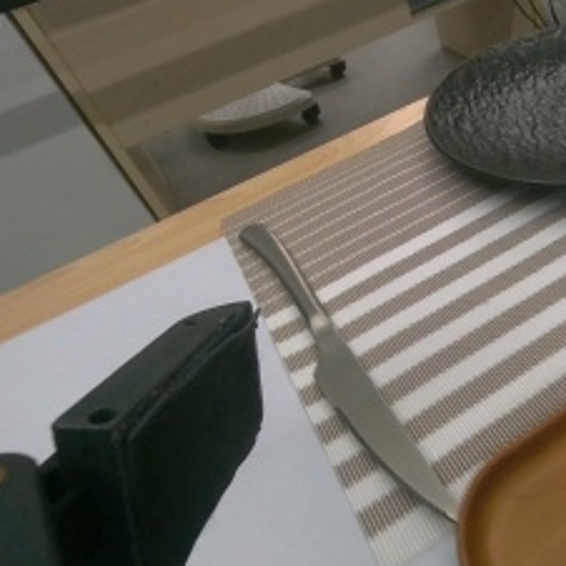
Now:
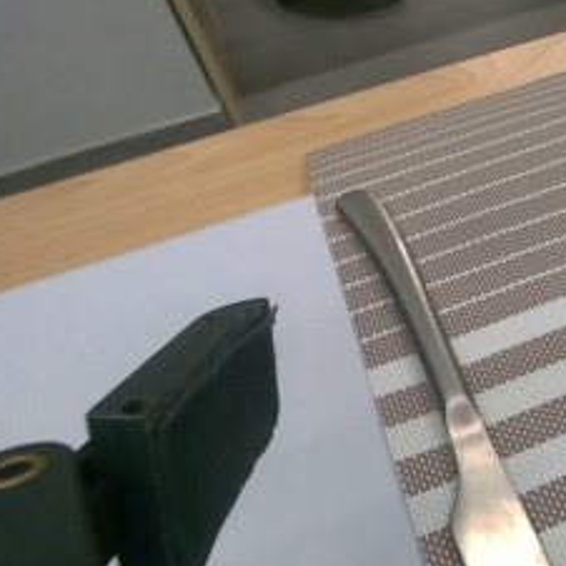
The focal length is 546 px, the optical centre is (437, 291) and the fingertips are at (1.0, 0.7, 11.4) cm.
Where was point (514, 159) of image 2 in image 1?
[358, 186]
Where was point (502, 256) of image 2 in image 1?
[347, 241]
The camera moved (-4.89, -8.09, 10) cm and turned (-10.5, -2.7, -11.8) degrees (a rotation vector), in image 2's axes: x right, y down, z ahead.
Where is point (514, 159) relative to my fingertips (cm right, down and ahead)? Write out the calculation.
In image 1: (358, 186)
Lens distortion: small
Without the rotation = (358, 186) rotated by (10.5, 2.7, 11.8) degrees = (415, 66)
Shift in x = 415 - 514 = -99 px
Pixels from centre = 415 - 437 = -22 px
Depth = (focal length · move right - pixels from centre · move ahead) / shift = (546 · (-4.89) - (-22) · 10) / (-99) = (-2669.94 - (-220)) / (-99) = -2449.94 / (-99) = 24.7 cm
Right of the camera = (x - centre x) · depth / focal length = (514 - 437) · 24.7 / 546 = 3.5 cm
Down from the camera = (y - centre y) · depth / focal length = (159 - 291) · 24.7 / 546 = -6.0 cm
From the fingertips = (right, down, depth) - fingertips = (3.5, -6.0, 24.7) - (1.0, 0.7, 11.4) = (2.5, -6.7, 13.3) cm
If I closed now, would that point be between the fingertips? no
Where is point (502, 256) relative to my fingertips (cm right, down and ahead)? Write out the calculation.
In image 1: (347, 241)
Lens distortion: small
Without the rotation = (347, 241) rotated by (10.5, 2.7, 11.8) degrees = (393, 123)
Shift in y = 123 - 256 = -133 px
Pixels from centre = 123 - 291 = -168 px
Depth = (focal length · move down - pixels from centre · move ahead) / shift = (546 · (-8.09) - (-168) · 10) / (-133) = (-4417.14 - (-1680)) / (-133) = -2737.14 / (-133) = 20.6 cm
Right of the camera = (x - centre x) · depth / focal length = (502 - 437) · 20.6 / 546 = 2.5 cm
Down from the camera = (y - centre y) · depth / focal length = (256 - 291) · 20.6 / 546 = -1.3 cm
From the fingertips = (right, down, depth) - fingertips = (2.5, -1.3, 20.6) - (1.0, 0.7, 11.4) = (1.5, -2.0, 9.2) cm
If I closed now, would that point be between the fingertips? no
